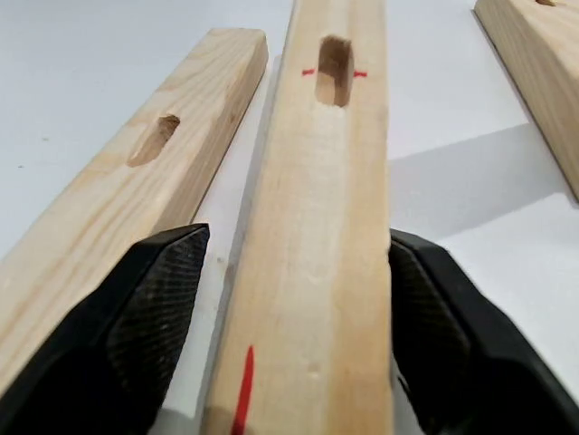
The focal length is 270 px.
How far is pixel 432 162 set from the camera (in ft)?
0.407

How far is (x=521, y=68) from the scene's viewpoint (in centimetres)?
16.1

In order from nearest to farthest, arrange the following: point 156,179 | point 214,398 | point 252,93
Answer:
point 214,398, point 156,179, point 252,93

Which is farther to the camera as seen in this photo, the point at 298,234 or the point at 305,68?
the point at 305,68

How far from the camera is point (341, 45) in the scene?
0.403 feet

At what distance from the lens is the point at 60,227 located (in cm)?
9.0

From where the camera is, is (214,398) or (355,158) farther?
(355,158)

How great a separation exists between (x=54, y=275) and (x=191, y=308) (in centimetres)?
4.0

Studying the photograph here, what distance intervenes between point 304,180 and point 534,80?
162 mm

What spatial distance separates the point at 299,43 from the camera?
0.379ft

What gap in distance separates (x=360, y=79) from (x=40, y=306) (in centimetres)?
13.0

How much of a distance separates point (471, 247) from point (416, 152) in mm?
50

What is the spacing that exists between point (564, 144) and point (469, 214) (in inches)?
2.62

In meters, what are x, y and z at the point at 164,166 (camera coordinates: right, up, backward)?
(-0.047, 0.022, -0.104)

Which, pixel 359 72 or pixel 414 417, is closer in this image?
pixel 414 417

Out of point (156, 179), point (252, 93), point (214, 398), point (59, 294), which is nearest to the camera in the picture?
point (214, 398)

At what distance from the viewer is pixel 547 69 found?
0.139m

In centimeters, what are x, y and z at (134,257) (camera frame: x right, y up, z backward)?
(-3.7, -0.8, -6.6)

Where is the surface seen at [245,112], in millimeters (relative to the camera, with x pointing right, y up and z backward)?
(-24, 63, -156)

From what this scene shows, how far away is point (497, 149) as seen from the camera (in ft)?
0.428

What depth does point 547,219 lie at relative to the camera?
108 mm

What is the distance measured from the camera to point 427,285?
0.204 feet

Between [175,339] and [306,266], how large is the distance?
0.135 feet
